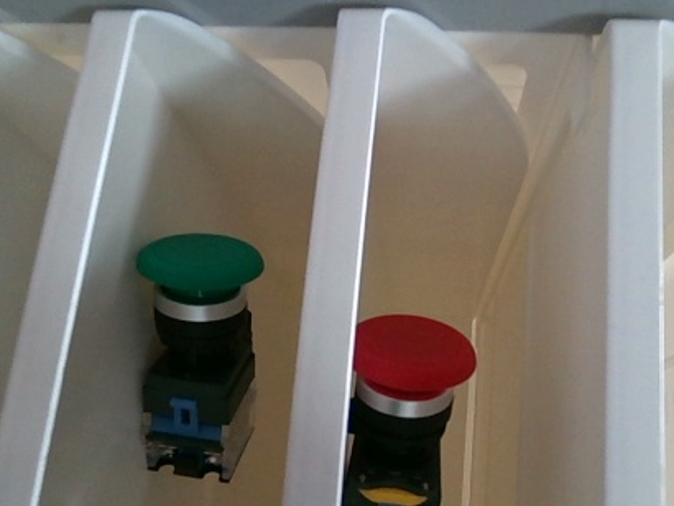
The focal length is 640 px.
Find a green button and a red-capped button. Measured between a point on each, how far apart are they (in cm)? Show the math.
Green button: at (201, 268), depth ~ 19.1 cm
Red-capped button: at (408, 355), depth ~ 17.5 cm
Difference across the image ~ 6.6 cm
Depth difference = 19.1 - 17.5 = 1.6 cm
Distance = sqrt(difference across the image**2 + depth difference**2) = sqrt(6.6**2 + 1.6**2) = 6.8 cm
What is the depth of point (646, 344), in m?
0.133
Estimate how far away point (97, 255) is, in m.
0.160
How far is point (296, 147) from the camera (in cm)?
22.3
